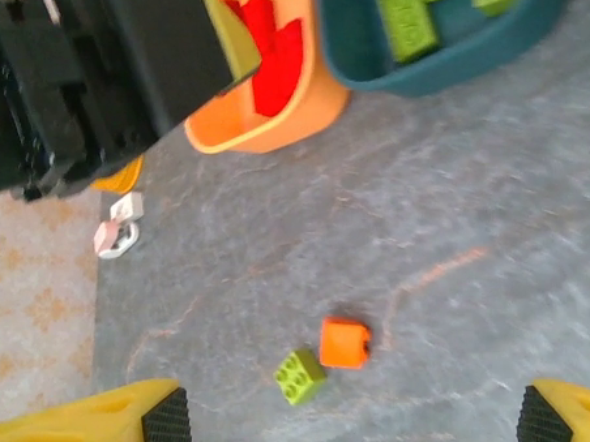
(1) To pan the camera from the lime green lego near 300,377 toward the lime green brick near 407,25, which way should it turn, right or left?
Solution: right
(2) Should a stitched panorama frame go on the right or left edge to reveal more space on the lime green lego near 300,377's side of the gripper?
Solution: left
